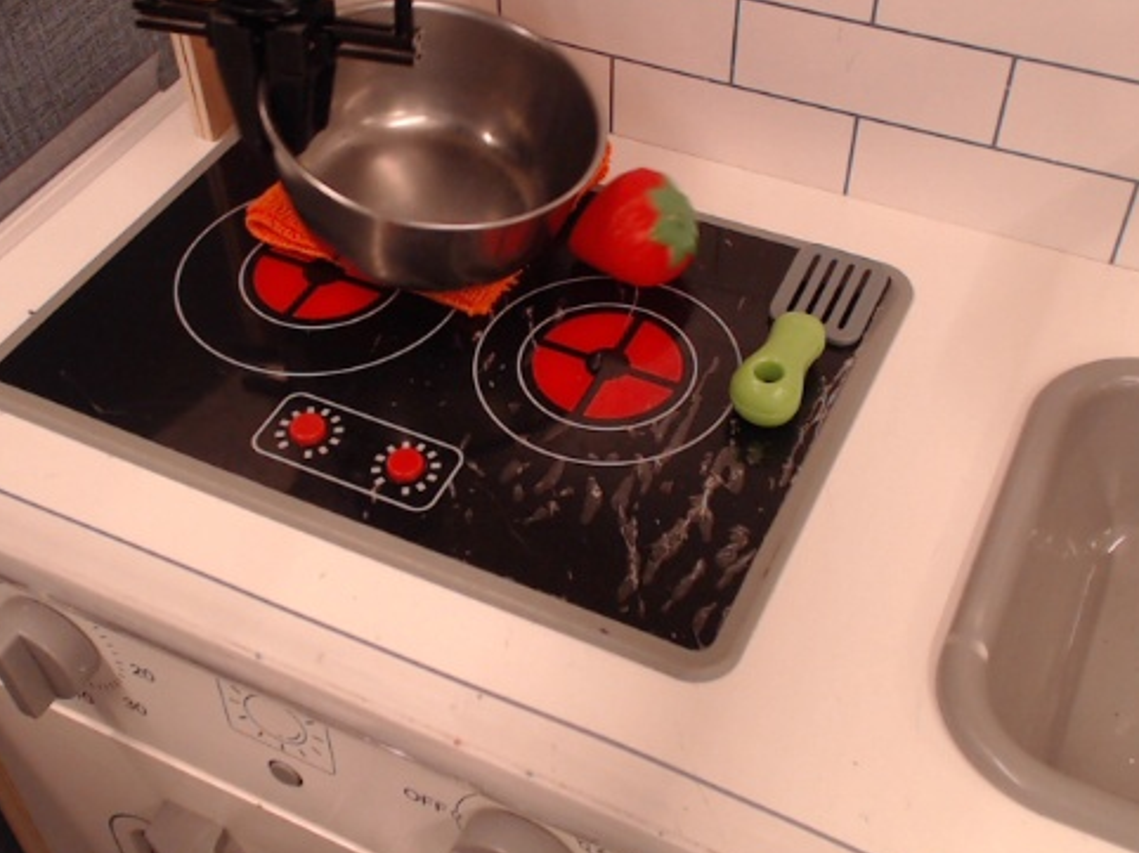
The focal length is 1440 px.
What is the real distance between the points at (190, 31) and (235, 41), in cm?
2.4
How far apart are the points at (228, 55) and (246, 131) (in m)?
0.029
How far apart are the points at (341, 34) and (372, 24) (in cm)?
1.1
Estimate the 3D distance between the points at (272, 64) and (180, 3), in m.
0.037
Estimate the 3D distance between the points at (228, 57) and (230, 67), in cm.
0.3
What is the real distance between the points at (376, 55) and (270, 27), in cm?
3.8
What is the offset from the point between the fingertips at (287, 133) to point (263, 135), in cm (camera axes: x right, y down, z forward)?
-0.7, 0.2, -0.5
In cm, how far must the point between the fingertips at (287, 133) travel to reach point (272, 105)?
1.1
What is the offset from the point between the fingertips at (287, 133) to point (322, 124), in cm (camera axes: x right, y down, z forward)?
1.2, -0.4, 0.3
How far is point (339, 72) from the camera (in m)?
0.508
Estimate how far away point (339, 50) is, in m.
0.486
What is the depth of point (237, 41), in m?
0.483
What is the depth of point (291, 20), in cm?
47.7
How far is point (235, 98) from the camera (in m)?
0.497
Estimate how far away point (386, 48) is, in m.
0.481
